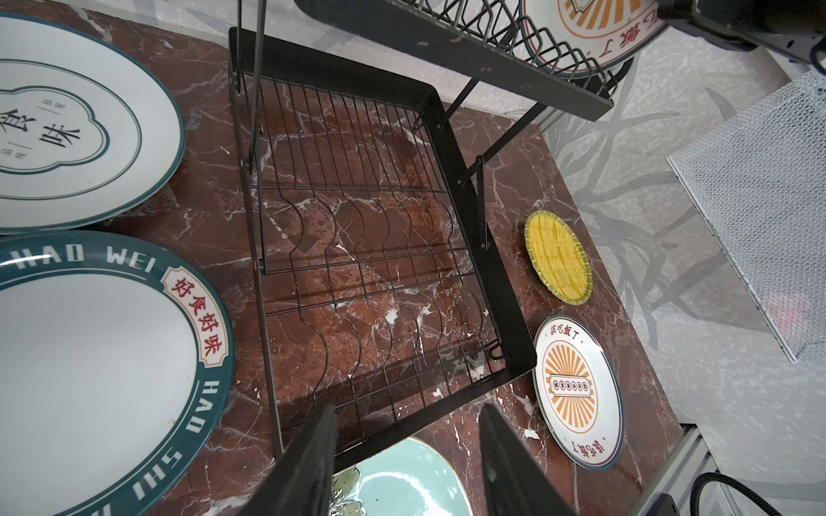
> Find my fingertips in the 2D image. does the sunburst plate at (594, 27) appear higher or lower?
In the 2D image, the sunburst plate at (594, 27) appears higher than the fingertips.
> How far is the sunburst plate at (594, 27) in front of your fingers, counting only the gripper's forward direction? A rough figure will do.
That'd be 23 cm.
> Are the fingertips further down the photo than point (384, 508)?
No.
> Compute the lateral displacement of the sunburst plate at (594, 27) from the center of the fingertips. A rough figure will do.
15 cm right to line up with the sunburst plate at (594, 27).
